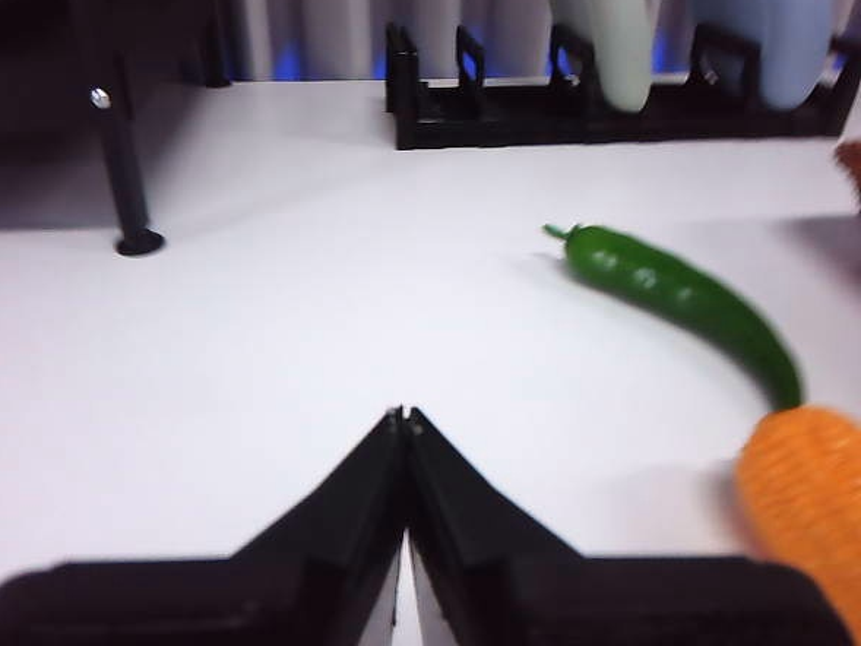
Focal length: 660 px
How far in front of the tool tip does the corn at (812, 509) sit along the approach axis, ignoring sideways offset?
1.9 in.

Forward gap along the gripper's pointing direction between gripper tips and the whole cucumber at (684, 304)?
7.7 in.

lateral offset of the corn at (812, 509) from the gripper fingers?
4.8 in right.

For the tool to point directly at the corn at (812, 509), does it move up or down in the camera picture?
Down.

which way to nudge the arm for the whole cucumber at (684, 304), left or right
Right.

